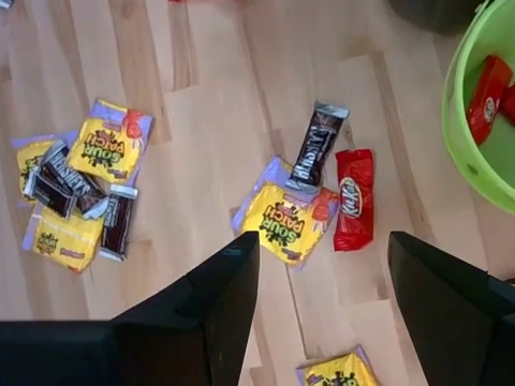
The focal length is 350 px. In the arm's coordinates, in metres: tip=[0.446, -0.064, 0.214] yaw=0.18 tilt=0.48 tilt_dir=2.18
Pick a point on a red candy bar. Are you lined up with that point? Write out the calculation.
Red candy bar: at (352, 236)
Where the gripper would land: (361, 230)
Error right in the image ≈ -0.008 m
Error up in the image ≈ -0.006 m
Image right, in the arm's axes = (cos(yaw), sin(yaw)) = (cos(0.18), sin(0.18)) = (0.984, 0.179)
Image up, in the arm's axes = (-sin(yaw), cos(yaw)) = (-0.179, 0.984)
Move = error right × image right + error up × image up = -0.008 × (0.984, 0.179) + (-0.006) × (-0.179, 0.984) = (-0.007, -0.007) m
Goal = tip + move = (0.446, -0.064) + (-0.007, -0.007) = (0.439, -0.071) m
Distance to move = √((-0.007)² + (-0.007)²) = 0.010 m
Lined up (within 0.02 m)? 0.010 < 0.02, so yes
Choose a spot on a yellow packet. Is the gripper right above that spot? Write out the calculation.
Yellow packet: at (109, 146)
Where the gripper would land: (361, 230)
Error right in the image ≈ -0.255 m
Error up in the image ≈ 0.083 m
Image right, in the arm's axes = (cos(yaw), sin(yaw)) = (cos(0.18), sin(0.18)) = (0.984, 0.179)
Image up, in the arm's axes = (-sin(yaw), cos(yaw)) = (-0.179, 0.984)
Move = error right × image right + error up × image up = -0.255 × (0.984, 0.179) + 0.083 × (-0.179, 0.984) = (-0.266, 0.036) m
Goal = tip + move = (0.446, -0.064) + (-0.266, 0.036) = (0.180, -0.028) m
Distance to move = √((-0.266)² + 0.036²) = 0.268 m
Lined up (within 0.02 m)? 0.268 ≥ 0.02, so no
